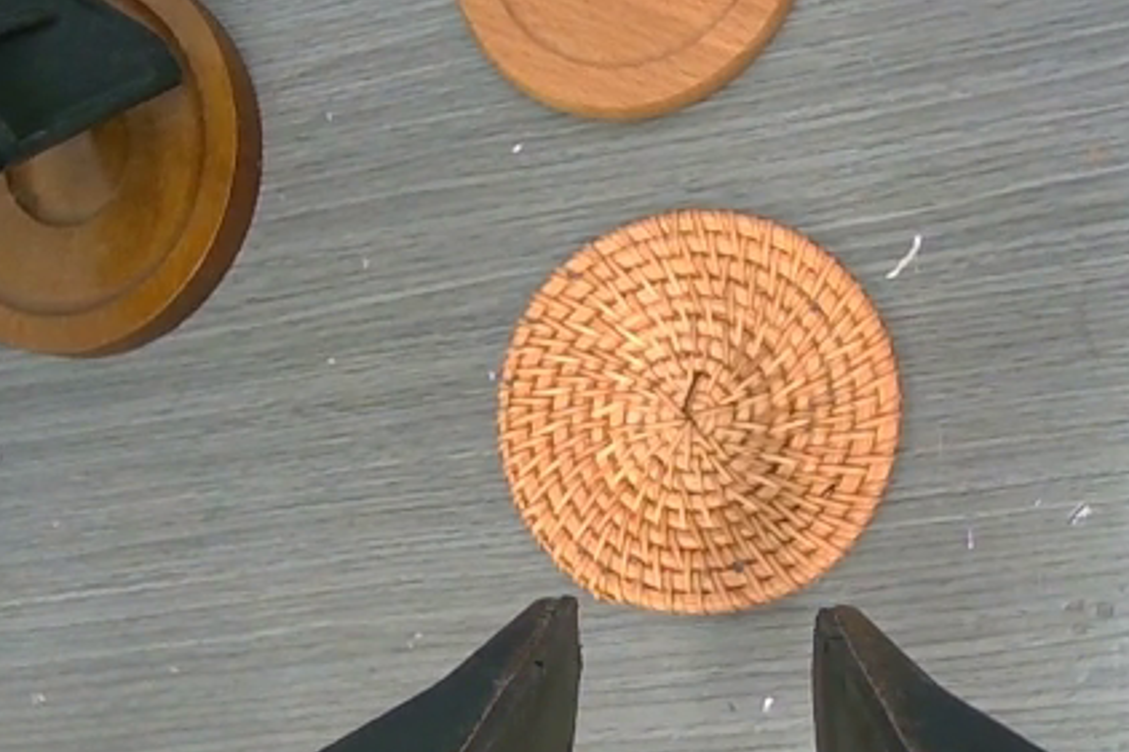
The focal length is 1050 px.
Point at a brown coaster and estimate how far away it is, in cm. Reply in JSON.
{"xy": [702, 392], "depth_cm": 25.3}
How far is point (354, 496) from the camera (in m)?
0.277
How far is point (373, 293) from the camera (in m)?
0.275
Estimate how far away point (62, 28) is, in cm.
23.9
